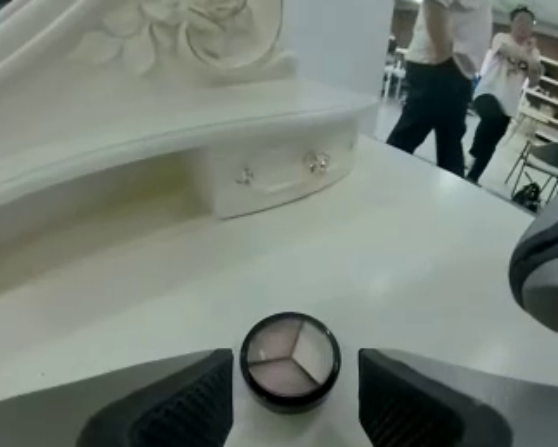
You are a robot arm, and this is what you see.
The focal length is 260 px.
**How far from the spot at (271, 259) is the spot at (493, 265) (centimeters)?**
18.7cm.

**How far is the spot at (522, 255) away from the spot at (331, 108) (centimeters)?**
18.1cm.

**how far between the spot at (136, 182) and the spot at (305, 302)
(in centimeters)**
21.0cm.

